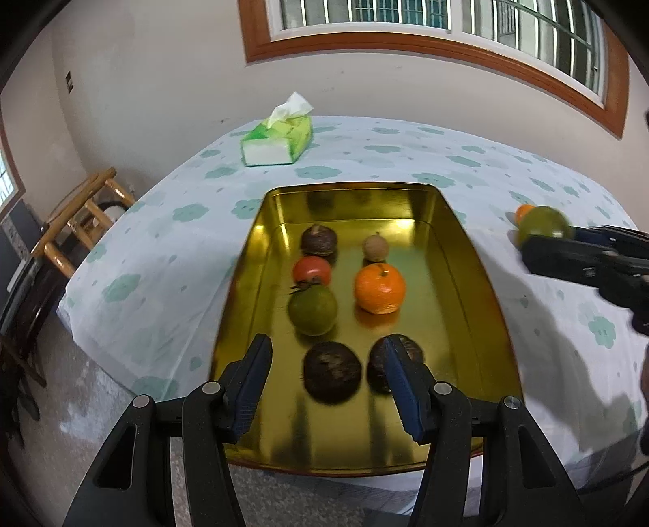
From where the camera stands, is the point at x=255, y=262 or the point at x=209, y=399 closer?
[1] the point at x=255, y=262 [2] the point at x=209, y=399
[2] the point at x=209, y=399

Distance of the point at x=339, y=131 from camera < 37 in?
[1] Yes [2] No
[1] Yes

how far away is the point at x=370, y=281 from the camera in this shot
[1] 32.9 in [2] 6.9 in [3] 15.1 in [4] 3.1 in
[2] 6.9 in

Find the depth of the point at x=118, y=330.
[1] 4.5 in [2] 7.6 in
[2] 7.6 in

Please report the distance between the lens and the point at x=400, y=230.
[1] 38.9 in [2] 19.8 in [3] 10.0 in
[3] 10.0 in

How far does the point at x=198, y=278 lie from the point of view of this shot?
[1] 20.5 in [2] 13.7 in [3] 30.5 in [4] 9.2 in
[4] 9.2 in

